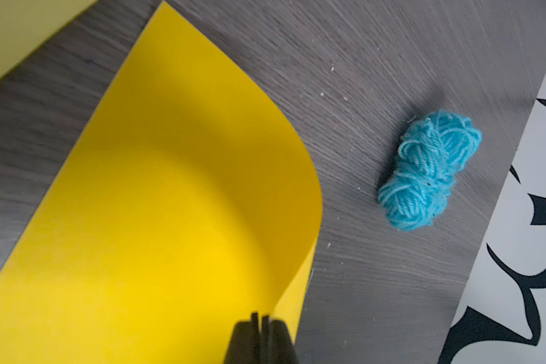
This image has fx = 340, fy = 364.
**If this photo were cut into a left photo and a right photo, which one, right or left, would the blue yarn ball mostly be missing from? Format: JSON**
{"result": "left"}

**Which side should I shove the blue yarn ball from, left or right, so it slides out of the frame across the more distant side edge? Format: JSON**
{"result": "right"}

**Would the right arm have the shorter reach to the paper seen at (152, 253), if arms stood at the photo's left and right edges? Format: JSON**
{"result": "no"}

